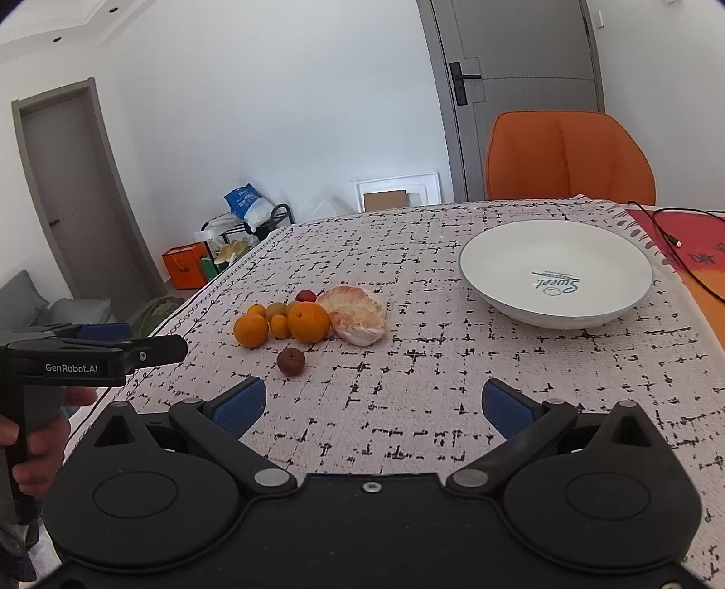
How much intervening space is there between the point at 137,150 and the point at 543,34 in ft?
9.399

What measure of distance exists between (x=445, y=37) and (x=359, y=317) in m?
1.670

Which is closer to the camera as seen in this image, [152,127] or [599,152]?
[599,152]

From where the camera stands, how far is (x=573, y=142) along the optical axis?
0.697 metres

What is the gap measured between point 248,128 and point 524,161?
1.725 meters

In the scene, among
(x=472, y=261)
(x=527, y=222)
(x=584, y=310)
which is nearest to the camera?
(x=584, y=310)

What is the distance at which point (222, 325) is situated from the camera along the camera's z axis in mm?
397

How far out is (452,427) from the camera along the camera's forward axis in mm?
215

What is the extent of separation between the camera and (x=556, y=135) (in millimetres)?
708

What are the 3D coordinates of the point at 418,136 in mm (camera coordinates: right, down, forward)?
(239, -858, 1622)

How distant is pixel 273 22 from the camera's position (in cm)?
138.2

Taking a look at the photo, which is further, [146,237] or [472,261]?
[146,237]

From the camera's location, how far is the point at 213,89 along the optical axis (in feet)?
5.505

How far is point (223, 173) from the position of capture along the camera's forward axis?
6.584ft

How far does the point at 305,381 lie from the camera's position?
0.287 metres

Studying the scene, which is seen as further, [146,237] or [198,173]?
[146,237]

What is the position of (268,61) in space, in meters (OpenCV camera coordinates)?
(-0.602, -1.376, 1.532)

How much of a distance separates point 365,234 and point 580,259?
33.6 cm

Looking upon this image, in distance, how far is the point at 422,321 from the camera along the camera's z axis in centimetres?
32.5

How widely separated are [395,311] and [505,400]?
0.809ft

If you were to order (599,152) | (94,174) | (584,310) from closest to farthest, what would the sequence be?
(584,310) < (599,152) < (94,174)

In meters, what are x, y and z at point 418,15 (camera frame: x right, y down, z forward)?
(0.233, -1.427, 1.238)

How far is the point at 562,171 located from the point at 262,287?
764 millimetres
